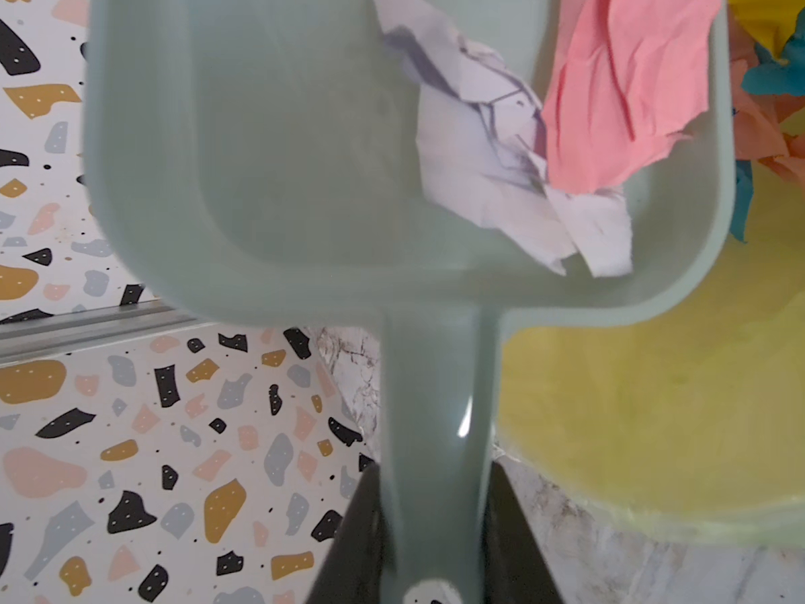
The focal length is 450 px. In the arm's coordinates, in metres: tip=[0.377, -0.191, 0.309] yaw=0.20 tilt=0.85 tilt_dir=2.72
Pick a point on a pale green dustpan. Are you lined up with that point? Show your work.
Pale green dustpan: at (281, 91)
Spot straight below the gripper: (509, 444)
Offset right in the image ≈ -0.027 m
Offset up in the image ≈ 0.080 m
Image right, in the arm's axes = (cos(yaw), sin(yaw)) = (cos(0.20), sin(0.20)) = (0.980, 0.199)
Image up, in the arm's axes = (-sin(yaw), cos(yaw)) = (-0.199, 0.980)
Move = offset right × image right + offset up × image up = -0.027 × (0.980, 0.199) + 0.080 × (-0.199, 0.980) = (-0.042, 0.073) m
Goal = tip + move = (0.377, -0.191) + (-0.042, 0.073) = (0.335, -0.118) m
Length of the move = √((-0.042)² + 0.073²) = 0.084 m
Lined up (within 0.02 m)? 0.084 ≥ 0.02, so no
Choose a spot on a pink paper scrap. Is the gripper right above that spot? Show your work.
Pink paper scrap: at (636, 21)
Spot straight below the gripper: (509, 444)
Offset right in the image ≈ 0.030 m
Offset up in the image ≈ 0.096 m
Image right, in the arm's axes = (cos(yaw), sin(yaw)) = (cos(0.20), sin(0.20)) = (0.980, 0.199)
Image up, in the arm's axes = (-sin(yaw), cos(yaw)) = (-0.199, 0.980)
Move = offset right × image right + offset up × image up = 0.030 × (0.980, 0.199) + 0.096 × (-0.199, 0.980) = (0.010, 0.100) m
Goal = tip + move = (0.377, -0.191) + (0.010, 0.100) = (0.387, -0.091) m
Length of the move = √(0.010² + 0.100²) = 0.100 m
Lined up (within 0.02 m)? 0.100 ≥ 0.02, so no
